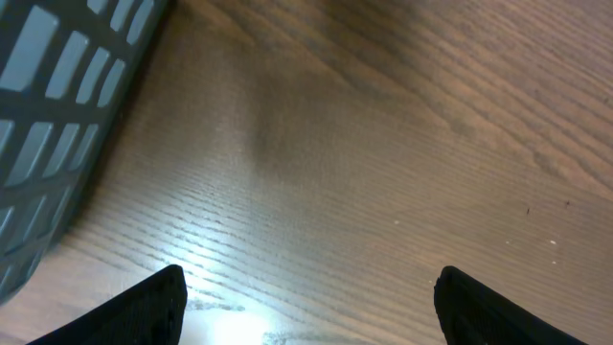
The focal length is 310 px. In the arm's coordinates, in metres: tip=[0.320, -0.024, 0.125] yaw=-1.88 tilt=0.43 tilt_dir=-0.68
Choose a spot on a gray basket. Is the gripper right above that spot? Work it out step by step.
Gray basket: at (73, 42)
Spot straight below the gripper: (275, 208)
Error right in the picture ≈ -0.082 m
Error up in the picture ≈ 0.080 m
Picture right, in the arm's axes = (cos(yaw), sin(yaw)) = (cos(-1.88), sin(-1.88)) = (-0.304, -0.953)
Picture up, in the arm's axes = (-sin(yaw), cos(yaw)) = (0.953, -0.304)
Move = error right · picture right + error up · picture up = -0.082 · (-0.304, -0.953) + 0.080 · (0.953, -0.304) = (0.101, 0.054) m
New position = tip + move = (0.320, -0.024) + (0.101, 0.054) = (0.421, 0.030) m
Length of the move = √(0.101² + 0.054²) = 0.115 m
Lined up (within 0.02 m)? 0.115 ≥ 0.02, so no
